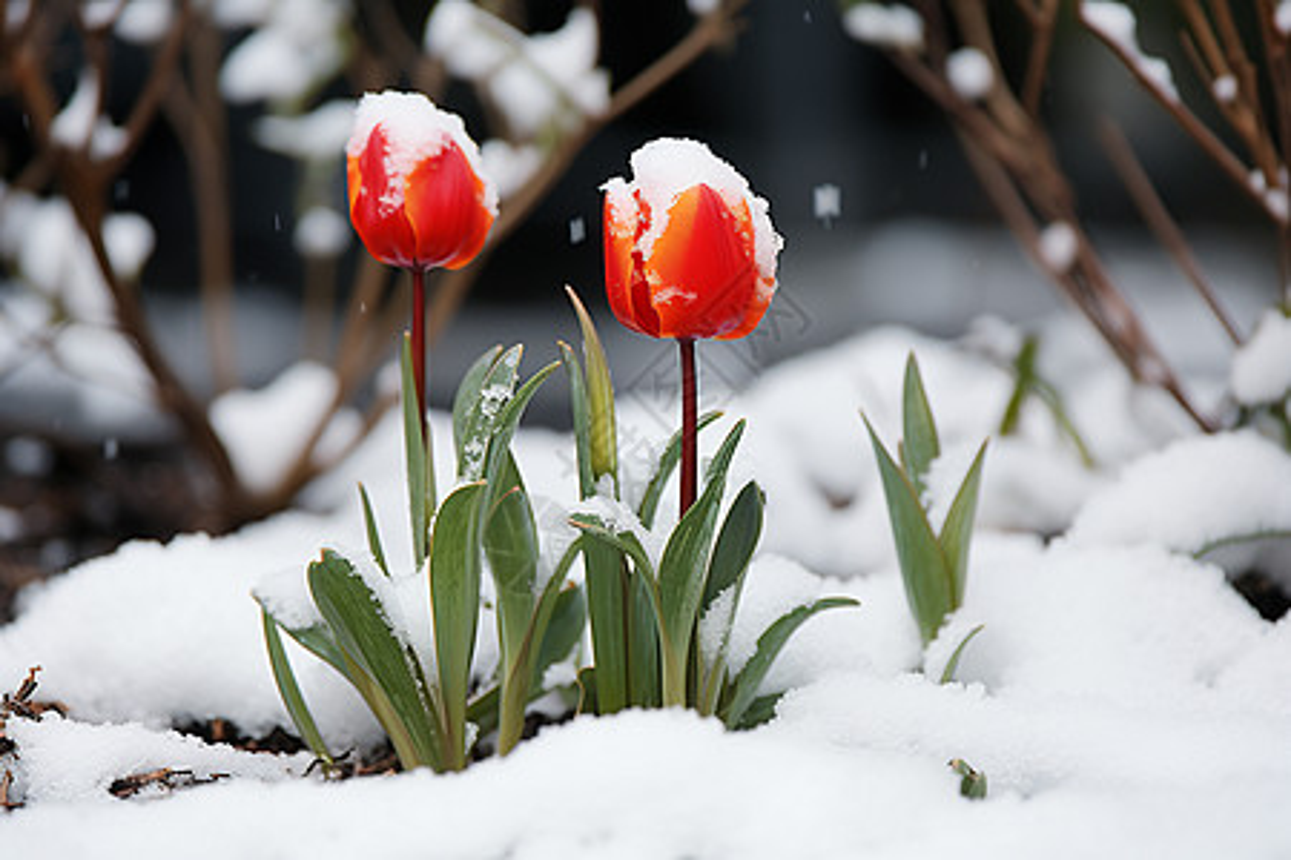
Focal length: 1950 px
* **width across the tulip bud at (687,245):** 0.048 meters
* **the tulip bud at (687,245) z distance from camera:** 0.534 meters
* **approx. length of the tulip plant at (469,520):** 0.199 meters
